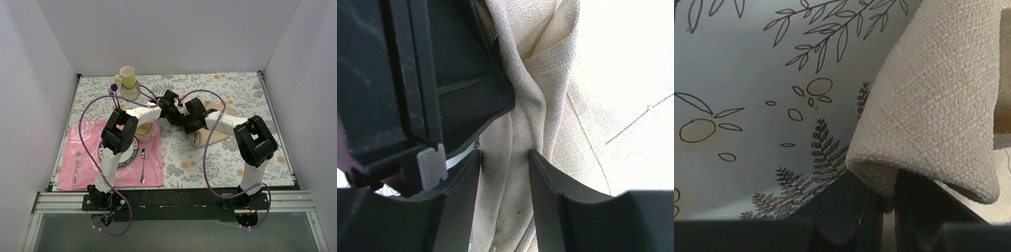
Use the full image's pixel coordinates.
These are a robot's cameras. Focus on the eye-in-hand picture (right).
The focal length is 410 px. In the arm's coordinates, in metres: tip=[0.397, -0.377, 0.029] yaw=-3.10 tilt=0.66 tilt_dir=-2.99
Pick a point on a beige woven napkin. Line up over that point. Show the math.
Beige woven napkin: pixel (982, 87)
Spot straight below the gripper: (878, 140)
Gap right in the image ~ 0.005 m
Gap up in the image ~ 0.052 m
Image right, in the arm's axes = (cos(yaw), sin(yaw)) = (cos(-3.10), sin(-3.10)) = (-0.999, -0.042)
Image up, in the arm's axes = (-sin(yaw), cos(yaw)) = (0.042, -0.999)
Move = gap right * image right + gap up * image up = 0.005 * (-0.999, -0.042) + 0.052 * (0.042, -0.999) = (-0.003, -0.052) m
New position = tip + move = (0.397, -0.377) + (-0.003, -0.052) = (0.394, -0.429) m
Distance to move = sqrt((-0.003)**2 + (-0.052)**2) = 0.052 m
Lined up already (within 0.02 m)? 0.052 >= 0.02, so no
